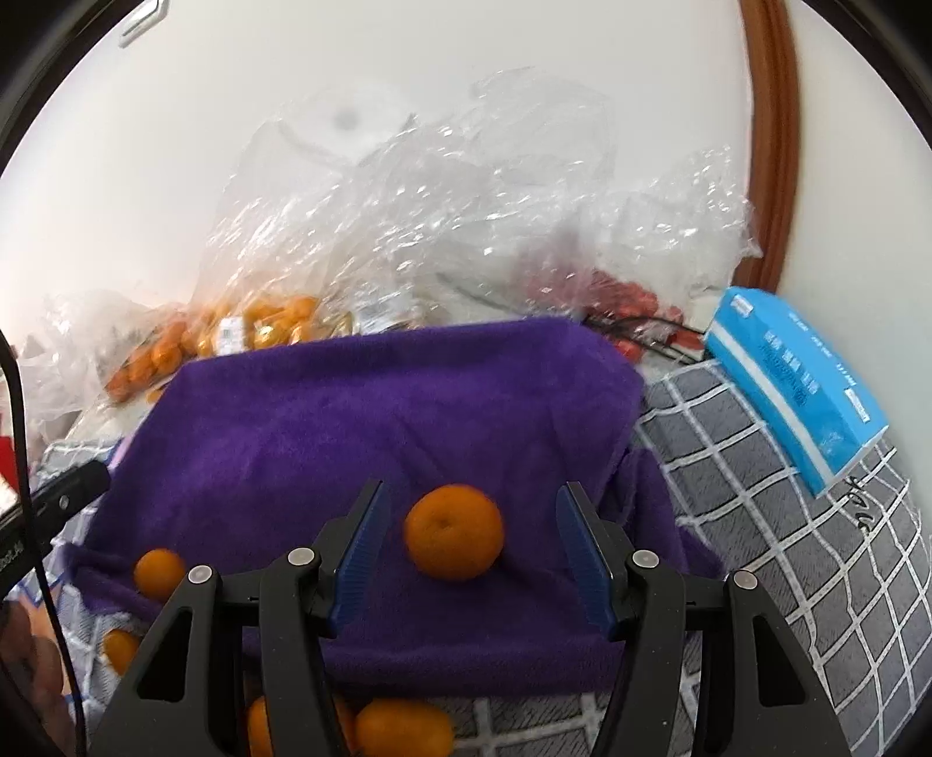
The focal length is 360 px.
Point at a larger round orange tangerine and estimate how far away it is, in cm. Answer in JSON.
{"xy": [455, 533], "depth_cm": 13.3}
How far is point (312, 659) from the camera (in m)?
0.046
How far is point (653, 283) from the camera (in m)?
0.297
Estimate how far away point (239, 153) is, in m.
0.260
